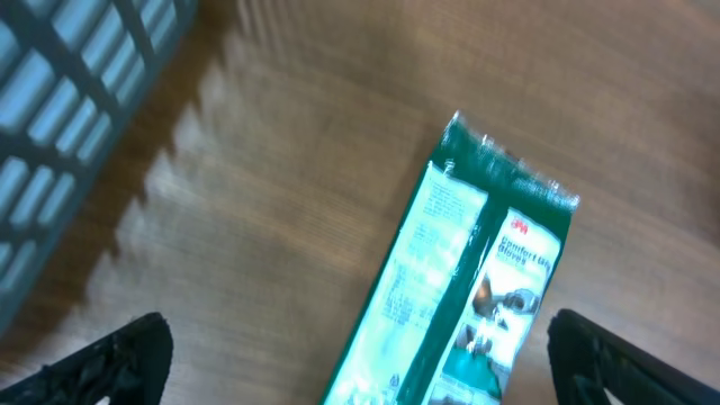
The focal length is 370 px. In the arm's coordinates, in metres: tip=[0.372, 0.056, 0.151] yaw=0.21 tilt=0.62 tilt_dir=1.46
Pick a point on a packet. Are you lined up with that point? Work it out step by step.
Packet: pixel (458, 287)
Going straight down, the gripper lands at: (306, 279)
Gap right in the image ≈ 0.110 m
Gap up in the image ≈ -0.006 m
Image right, in the arm's axes = (cos(yaw), sin(yaw)) = (cos(0.21), sin(0.21)) = (0.978, 0.208)
Image up, in the arm's axes = (-sin(yaw), cos(yaw)) = (-0.208, 0.978)
Move = gap right × image right + gap up × image up = 0.110 × (0.978, 0.208) + (-0.006) × (-0.208, 0.978) = (0.109, 0.017) m
Goal = tip + move = (0.372, 0.056) + (0.109, 0.017) = (0.481, 0.073) m
Distance to move = √(0.109² + 0.017²) = 0.110 m
Lined up (within 0.02 m)? 0.110 ≥ 0.02, so no
